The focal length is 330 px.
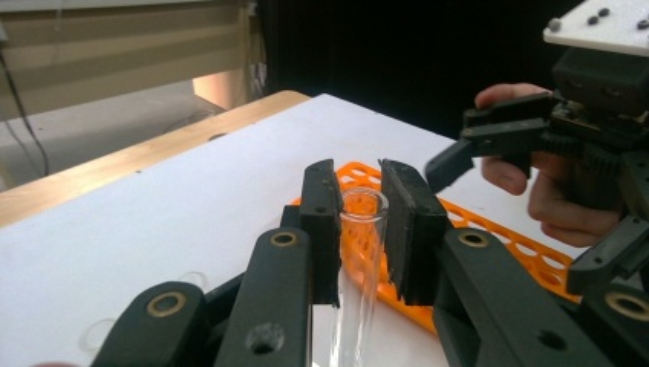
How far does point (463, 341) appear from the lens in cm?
6.8

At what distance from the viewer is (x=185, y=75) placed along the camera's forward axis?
1.67 metres

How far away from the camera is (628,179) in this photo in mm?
165

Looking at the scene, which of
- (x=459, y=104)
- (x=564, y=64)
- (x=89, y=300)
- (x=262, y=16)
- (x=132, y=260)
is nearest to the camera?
(x=564, y=64)

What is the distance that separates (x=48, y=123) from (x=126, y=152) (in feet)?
6.18

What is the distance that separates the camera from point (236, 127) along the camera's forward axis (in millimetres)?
588

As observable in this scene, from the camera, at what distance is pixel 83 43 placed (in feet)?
4.22

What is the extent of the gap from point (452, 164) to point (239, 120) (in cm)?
46.7

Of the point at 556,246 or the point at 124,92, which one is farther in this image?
the point at 124,92

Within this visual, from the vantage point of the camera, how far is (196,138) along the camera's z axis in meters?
0.55

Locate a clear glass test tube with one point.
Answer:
(360, 251)

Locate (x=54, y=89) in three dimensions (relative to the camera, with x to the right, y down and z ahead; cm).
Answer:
(-105.2, -36.7, 128.4)

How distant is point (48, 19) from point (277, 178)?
131.5cm

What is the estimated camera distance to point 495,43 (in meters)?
0.98

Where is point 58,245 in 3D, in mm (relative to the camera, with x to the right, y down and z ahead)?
(-262, 61, 326)

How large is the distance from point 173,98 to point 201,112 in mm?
308

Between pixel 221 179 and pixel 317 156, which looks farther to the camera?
pixel 317 156

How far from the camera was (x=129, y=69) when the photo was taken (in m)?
1.46
